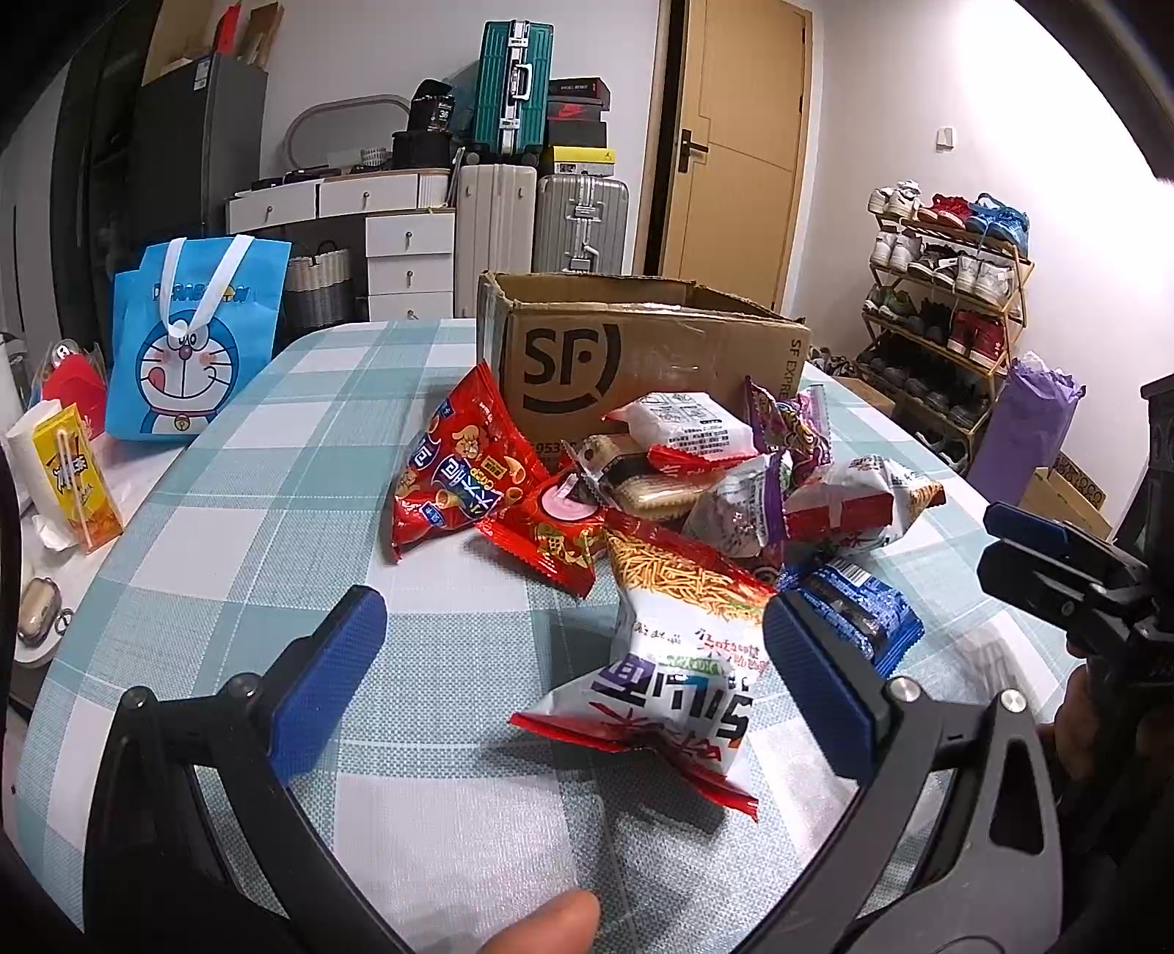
[request] how wide is the red chip bag located at column 552, row 531, more than 3 cm? Write 1 for yes and 0 for no.
[reply] 1
[request] How far apart, point to point, are the SF cardboard box located at column 572, row 349 and the blue cartoon tote bag located at column 193, row 329? Tell me briefly.
[reply] Looks like 60.8 cm.
[request] For this photo, is the red chip bag located at column 552, row 531 or the blue cartoon tote bag located at column 193, row 329 closer to the camera? Tell me briefly.
[reply] The red chip bag.
[request] At what distance from the camera does the SF cardboard box located at column 572, row 349 appear? Tell me briefly.
[reply] Depth: 29.0 cm.
